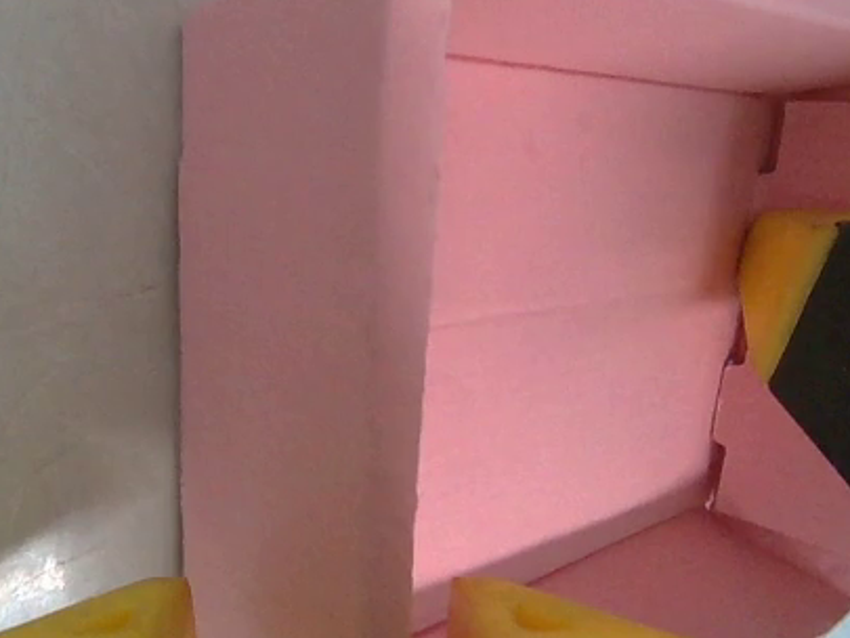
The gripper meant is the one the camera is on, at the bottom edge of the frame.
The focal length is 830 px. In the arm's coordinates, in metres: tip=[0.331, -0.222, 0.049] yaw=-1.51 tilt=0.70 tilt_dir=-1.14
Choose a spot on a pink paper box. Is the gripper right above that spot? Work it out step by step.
Pink paper box: pixel (490, 139)
Spot straight below the gripper: (320, 623)
Offset right in the picture ≈ 0.052 m
Offset up in the picture ≈ 0.053 m
Picture right, in the arm's axes = (cos(yaw), sin(yaw)) = (cos(-1.51), sin(-1.51)) = (0.061, -0.998)
Picture up, in the arm's axes = (-sin(yaw), cos(yaw)) = (0.998, 0.061)
Move = offset right * picture right + offset up * picture up = 0.052 * (0.061, -0.998) + 0.053 * (0.998, 0.061) = (0.056, -0.049) m
Goal = tip + move = (0.331, -0.222) + (0.056, -0.049) = (0.387, -0.271) m
Length of the move = sqrt(0.056^2 + (-0.049)^2) = 0.074 m
Lined up (within 0.02 m)? 0.074 >= 0.02, so no
